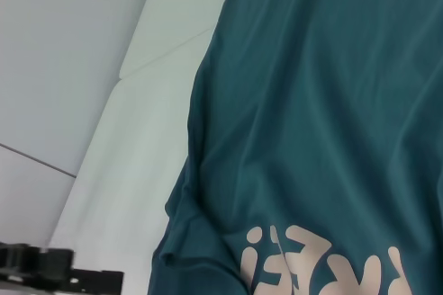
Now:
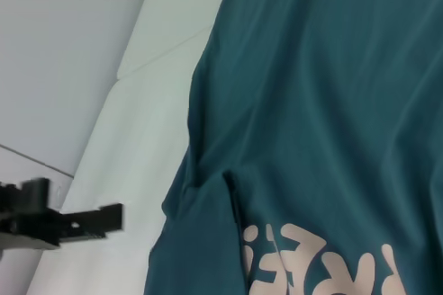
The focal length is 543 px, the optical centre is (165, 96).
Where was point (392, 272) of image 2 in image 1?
[398, 275]
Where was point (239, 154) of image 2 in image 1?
[242, 154]
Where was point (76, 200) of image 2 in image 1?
[78, 201]
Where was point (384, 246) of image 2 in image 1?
[391, 249]
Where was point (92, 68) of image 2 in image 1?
[94, 68]
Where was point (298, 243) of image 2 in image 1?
[303, 245]
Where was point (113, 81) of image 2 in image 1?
[114, 81]
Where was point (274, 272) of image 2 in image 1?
[278, 275]
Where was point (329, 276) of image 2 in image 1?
[335, 279]
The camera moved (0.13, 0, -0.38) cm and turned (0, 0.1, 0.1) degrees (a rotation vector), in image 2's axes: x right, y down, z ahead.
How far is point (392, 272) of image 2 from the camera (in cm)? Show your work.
Same point in image 1: (398, 275)
Lens distortion: small
Corrected for the turn = (398, 275) rotated by (0, -0.1, -0.1) degrees = (397, 274)
Disparity in x = 397 - 392 = 5 px, too small to triangulate
Estimated depth ≈ 29.4 cm
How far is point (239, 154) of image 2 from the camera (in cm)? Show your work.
Same point in image 1: (242, 154)
Lens distortion: small
Corrected for the turn = (242, 154) rotated by (0, -0.1, -0.1) degrees = (241, 154)
Disparity in x = 241 - 239 = 2 px, too small to triangulate
Estimated depth ≈ 46.9 cm
